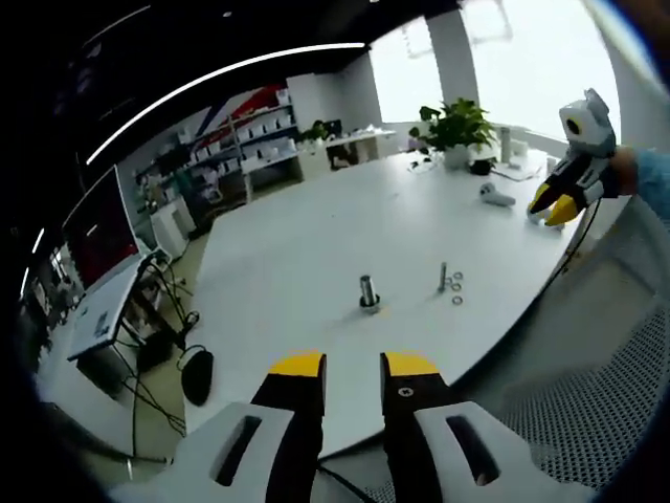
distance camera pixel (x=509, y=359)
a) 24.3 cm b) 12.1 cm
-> a
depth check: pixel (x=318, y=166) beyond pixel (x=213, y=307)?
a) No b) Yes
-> b
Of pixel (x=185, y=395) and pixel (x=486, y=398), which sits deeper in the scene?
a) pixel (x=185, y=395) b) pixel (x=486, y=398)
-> a
